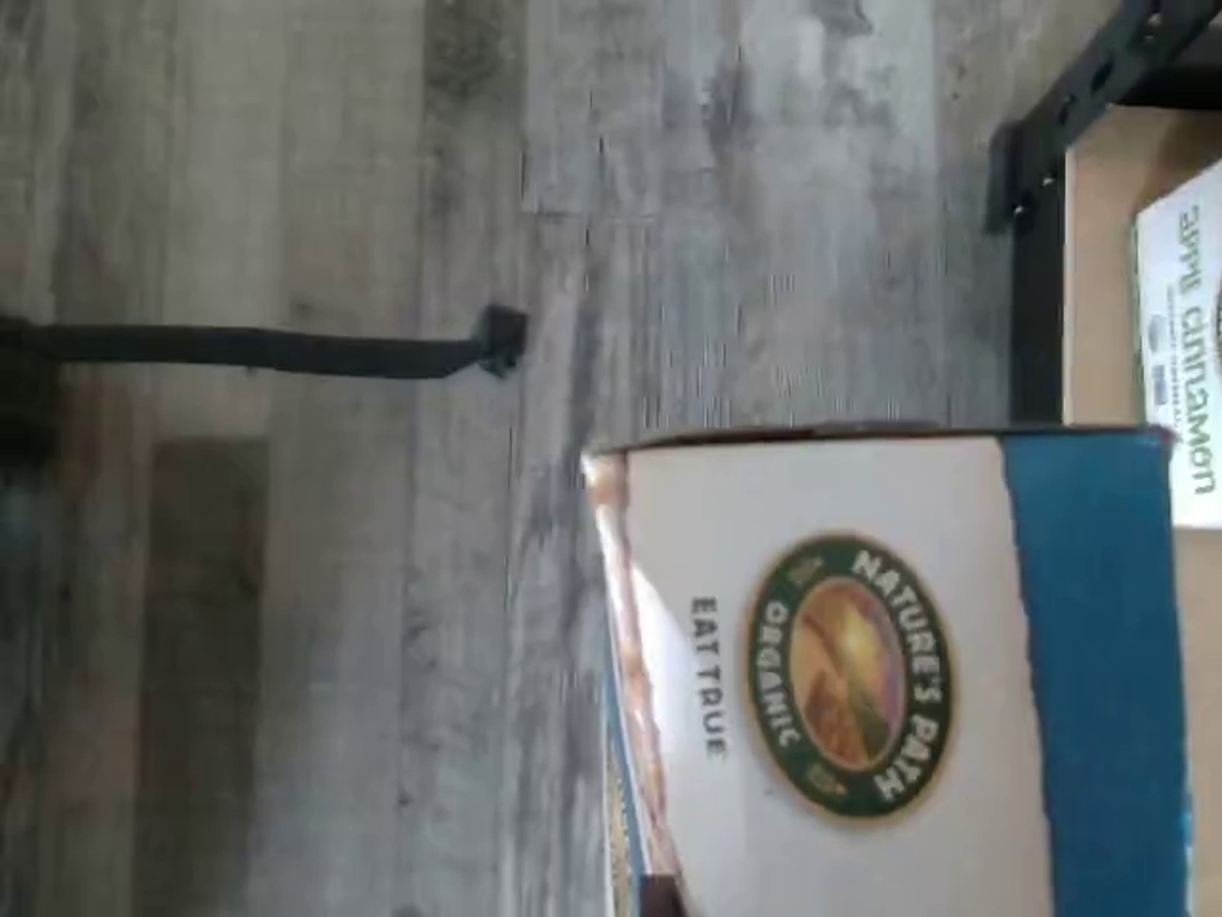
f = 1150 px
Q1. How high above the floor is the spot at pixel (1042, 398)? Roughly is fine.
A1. about 50 millimetres

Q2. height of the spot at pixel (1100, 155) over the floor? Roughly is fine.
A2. about 81 millimetres

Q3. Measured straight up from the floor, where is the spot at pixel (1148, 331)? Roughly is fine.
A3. about 94 millimetres

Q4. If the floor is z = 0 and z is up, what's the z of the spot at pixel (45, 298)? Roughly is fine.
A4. about 0 millimetres

